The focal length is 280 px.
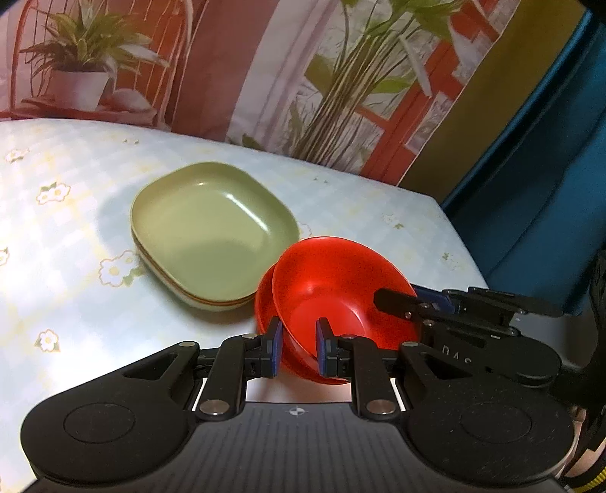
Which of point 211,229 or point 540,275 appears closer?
point 211,229

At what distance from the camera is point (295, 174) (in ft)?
1.464

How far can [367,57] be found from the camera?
1.289ft

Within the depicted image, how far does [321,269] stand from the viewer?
0.721ft

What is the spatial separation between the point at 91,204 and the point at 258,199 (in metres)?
0.195

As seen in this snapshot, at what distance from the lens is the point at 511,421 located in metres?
0.043

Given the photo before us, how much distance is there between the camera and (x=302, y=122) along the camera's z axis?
498mm

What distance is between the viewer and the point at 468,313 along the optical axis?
0.187m

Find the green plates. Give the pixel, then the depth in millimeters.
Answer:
[212, 231], 287 millimeters

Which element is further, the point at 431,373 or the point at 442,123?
the point at 442,123

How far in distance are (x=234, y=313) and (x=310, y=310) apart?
0.079 metres

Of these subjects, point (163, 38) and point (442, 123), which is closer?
point (163, 38)

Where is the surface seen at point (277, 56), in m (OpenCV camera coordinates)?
(-0.035, -0.335, 0.394)

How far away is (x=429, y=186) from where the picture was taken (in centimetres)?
68.0

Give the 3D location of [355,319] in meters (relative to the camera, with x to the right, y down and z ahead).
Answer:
(0.047, 0.053, 0.222)

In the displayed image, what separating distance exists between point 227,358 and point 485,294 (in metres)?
0.197

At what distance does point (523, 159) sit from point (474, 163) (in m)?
0.195

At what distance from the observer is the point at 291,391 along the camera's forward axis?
22.2cm
